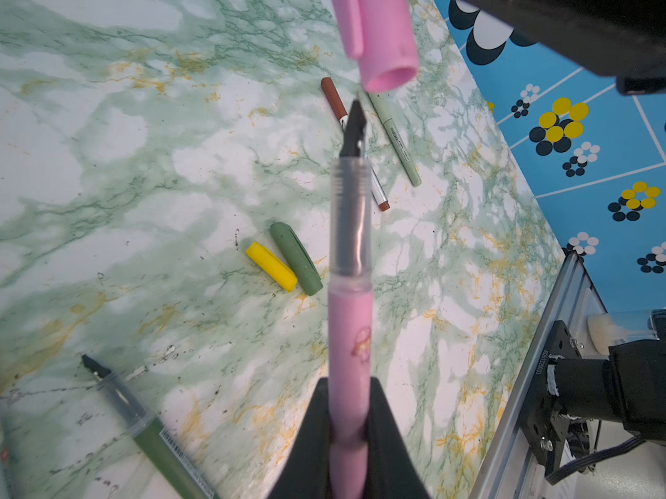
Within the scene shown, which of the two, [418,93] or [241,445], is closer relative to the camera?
[241,445]

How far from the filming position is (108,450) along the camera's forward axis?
14.7 centimetres

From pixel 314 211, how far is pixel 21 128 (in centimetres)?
17.7

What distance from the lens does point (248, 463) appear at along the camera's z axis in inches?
6.88

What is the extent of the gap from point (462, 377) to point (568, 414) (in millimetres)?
180

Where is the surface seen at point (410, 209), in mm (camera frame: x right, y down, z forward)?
(88, -43, 310)

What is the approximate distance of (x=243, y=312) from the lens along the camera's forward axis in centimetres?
19.2

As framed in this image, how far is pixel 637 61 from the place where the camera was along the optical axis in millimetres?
59

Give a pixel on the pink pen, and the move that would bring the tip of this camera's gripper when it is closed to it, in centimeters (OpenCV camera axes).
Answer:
(350, 337), offset (0.0, -2.5, -2.7)

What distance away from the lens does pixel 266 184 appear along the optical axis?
0.224 m

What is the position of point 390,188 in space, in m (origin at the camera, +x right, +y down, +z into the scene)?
(0.065, -0.064, 0.301)

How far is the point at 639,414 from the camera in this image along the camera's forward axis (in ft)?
0.906

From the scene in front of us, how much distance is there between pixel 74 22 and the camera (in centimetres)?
18.0

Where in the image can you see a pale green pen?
(397, 138)

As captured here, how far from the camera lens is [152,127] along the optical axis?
0.190 m

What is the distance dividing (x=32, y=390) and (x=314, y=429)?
0.148 meters

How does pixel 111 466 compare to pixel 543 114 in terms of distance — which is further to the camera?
pixel 543 114

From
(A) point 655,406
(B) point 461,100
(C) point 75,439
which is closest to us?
(C) point 75,439

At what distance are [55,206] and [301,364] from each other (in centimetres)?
16.7

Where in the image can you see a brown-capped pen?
(378, 190)
